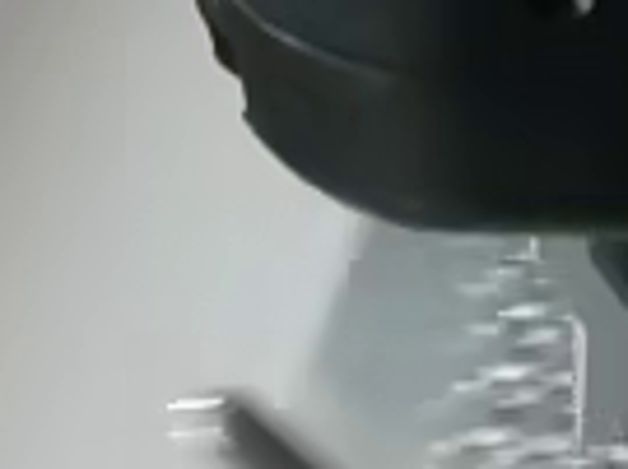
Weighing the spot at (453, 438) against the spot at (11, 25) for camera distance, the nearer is the spot at (453, 438).
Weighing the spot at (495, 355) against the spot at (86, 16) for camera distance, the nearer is the spot at (495, 355).
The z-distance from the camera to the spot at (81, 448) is 459 mm.
